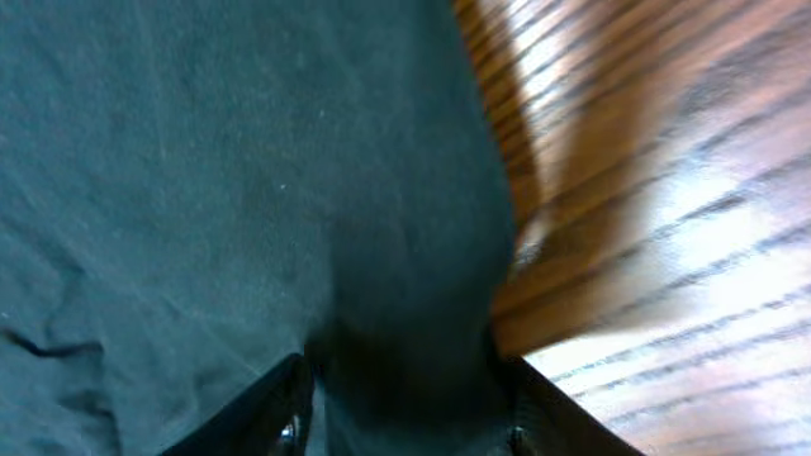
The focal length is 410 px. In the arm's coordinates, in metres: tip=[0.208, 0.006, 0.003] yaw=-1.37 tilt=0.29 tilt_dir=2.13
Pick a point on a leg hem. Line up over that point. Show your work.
Leg hem: pixel (418, 316)
Going straight down, the gripper lands at: (404, 366)
Offset right in the picture ≈ 0.002 m
Offset up in the picture ≈ 0.015 m
Picture right, in the arm's axes = (cos(yaw), sin(yaw)) = (cos(-1.37), sin(-1.37)) = (0.199, -0.980)
Picture up, in the arm's axes = (-sin(yaw), cos(yaw)) = (0.980, 0.199)
Move = offset right · picture right + offset up · picture up = 0.002 · (0.199, -0.980) + 0.015 · (0.980, 0.199) = (0.015, 0.001) m
Goal = tip + move = (0.208, 0.006) + (0.015, 0.001) = (0.223, 0.007) m
Length of the move = √(0.015² + 0.001²) = 0.015 m
Lined up before the move (within 0.02 m)? 0.015 < 0.02, so yes
